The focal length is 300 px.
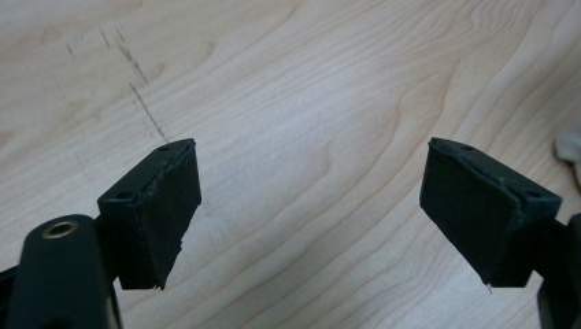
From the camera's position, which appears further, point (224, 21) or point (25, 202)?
point (224, 21)

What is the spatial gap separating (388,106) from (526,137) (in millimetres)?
80

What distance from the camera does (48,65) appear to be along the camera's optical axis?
0.17 metres

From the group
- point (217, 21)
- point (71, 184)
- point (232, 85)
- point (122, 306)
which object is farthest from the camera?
point (217, 21)

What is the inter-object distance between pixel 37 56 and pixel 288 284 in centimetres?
18.6

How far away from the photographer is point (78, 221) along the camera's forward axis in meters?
0.07

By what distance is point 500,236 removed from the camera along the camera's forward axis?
0.237ft

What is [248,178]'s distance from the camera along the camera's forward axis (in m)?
0.14

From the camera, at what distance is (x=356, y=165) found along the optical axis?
15.2cm

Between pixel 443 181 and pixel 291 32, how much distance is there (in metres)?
0.14

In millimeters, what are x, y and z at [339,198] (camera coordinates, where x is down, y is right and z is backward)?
(16, 24, -144)

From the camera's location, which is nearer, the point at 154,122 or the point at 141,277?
the point at 141,277

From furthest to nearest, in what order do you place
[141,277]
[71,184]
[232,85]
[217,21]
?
[217,21] > [232,85] > [71,184] > [141,277]

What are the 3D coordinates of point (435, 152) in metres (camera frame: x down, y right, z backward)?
(-0.004, 0.048, -0.097)

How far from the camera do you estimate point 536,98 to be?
18.0cm

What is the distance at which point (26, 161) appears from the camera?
0.14 m

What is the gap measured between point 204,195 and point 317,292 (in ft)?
0.22

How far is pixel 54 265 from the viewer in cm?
5.7

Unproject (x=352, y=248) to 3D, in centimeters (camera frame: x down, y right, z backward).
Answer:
(3.8, 2.9, -13.3)

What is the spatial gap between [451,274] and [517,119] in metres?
0.10

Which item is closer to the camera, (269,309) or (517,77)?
(269,309)

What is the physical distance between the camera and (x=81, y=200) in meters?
0.13

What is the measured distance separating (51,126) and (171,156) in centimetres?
10.4
